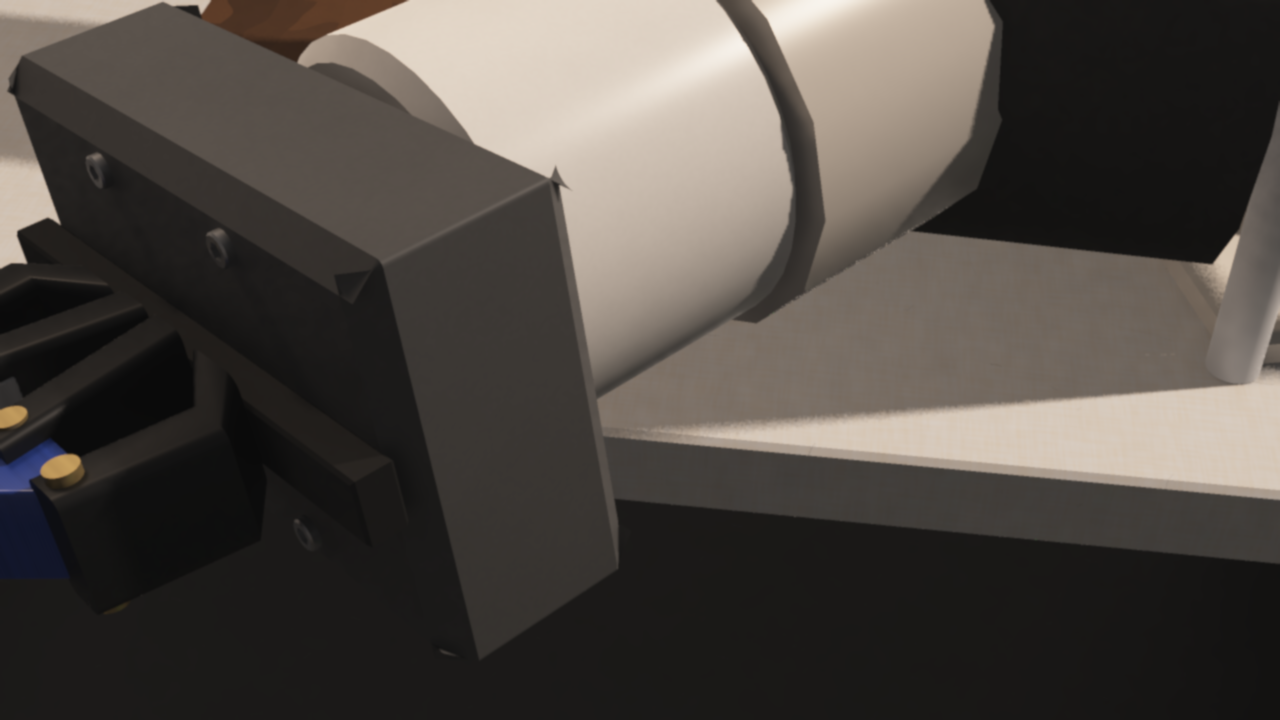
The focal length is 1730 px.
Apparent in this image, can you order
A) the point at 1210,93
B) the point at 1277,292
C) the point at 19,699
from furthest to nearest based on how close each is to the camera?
the point at 19,699, the point at 1277,292, the point at 1210,93

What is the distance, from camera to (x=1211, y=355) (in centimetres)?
54.3

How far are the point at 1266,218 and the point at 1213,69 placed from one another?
0.852 feet

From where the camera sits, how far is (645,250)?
0.235m

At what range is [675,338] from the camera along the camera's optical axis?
252 millimetres

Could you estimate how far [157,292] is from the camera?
9.41 inches

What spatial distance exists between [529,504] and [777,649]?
51.35 inches

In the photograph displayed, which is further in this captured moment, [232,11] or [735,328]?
[232,11]

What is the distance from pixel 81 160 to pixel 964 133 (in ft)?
0.429

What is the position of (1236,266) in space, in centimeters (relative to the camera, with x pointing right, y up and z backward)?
(18.0, 2.8, -52.1)

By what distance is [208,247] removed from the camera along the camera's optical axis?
0.690ft

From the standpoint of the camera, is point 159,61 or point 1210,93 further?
point 1210,93

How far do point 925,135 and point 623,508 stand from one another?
1.375 meters

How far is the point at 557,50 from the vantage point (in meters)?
0.233

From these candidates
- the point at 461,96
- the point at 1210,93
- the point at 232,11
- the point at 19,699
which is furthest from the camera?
the point at 19,699

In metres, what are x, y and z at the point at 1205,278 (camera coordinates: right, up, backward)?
(0.187, 0.027, -0.571)

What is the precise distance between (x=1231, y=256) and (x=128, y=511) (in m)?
0.464

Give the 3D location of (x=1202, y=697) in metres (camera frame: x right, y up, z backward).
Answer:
(0.473, -0.284, -1.454)

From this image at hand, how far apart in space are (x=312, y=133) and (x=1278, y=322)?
16.43 inches

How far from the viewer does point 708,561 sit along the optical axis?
1572mm

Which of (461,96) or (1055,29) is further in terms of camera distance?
(1055,29)

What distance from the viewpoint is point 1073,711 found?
1.441 metres

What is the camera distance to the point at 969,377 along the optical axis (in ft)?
1.781
